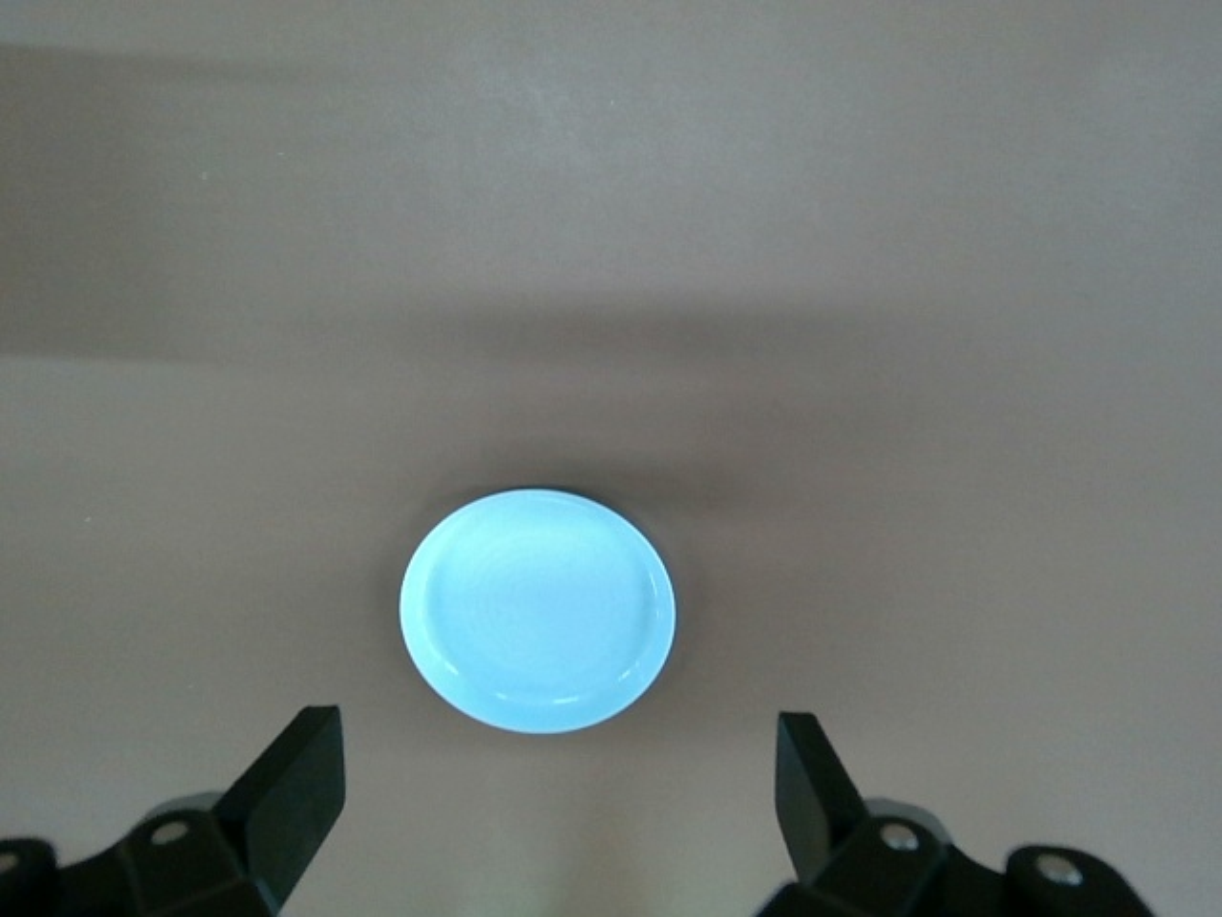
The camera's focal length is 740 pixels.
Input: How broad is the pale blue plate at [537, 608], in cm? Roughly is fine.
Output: 19 cm
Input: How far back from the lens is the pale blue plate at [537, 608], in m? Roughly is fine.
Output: 0.52 m
